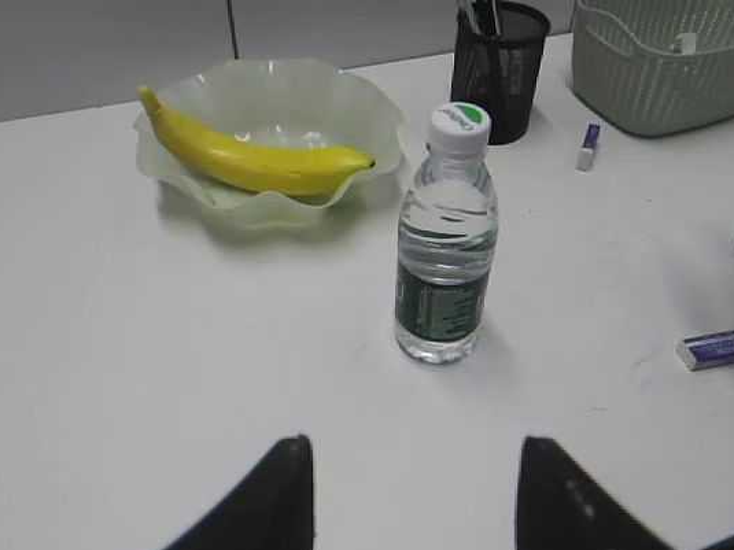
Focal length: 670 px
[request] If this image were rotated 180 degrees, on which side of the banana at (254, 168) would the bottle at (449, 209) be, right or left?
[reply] left
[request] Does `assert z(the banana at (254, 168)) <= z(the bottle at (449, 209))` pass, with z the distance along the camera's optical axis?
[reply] no
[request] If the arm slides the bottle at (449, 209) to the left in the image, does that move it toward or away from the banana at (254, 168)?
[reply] toward
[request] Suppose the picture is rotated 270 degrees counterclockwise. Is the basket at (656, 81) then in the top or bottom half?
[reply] bottom
